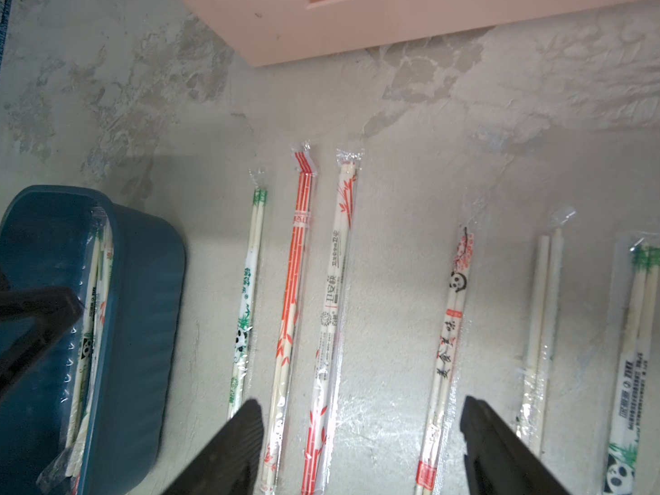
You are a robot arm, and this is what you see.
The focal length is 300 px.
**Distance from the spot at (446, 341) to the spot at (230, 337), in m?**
Estimated: 0.174 meters.

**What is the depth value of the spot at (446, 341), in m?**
The depth is 0.183 meters.

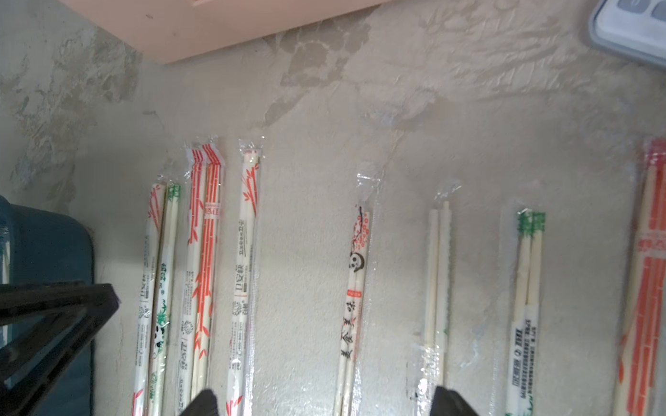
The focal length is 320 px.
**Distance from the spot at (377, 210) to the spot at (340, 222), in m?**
Estimated: 0.026 meters.

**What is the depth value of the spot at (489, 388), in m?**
The depth is 0.168 meters.

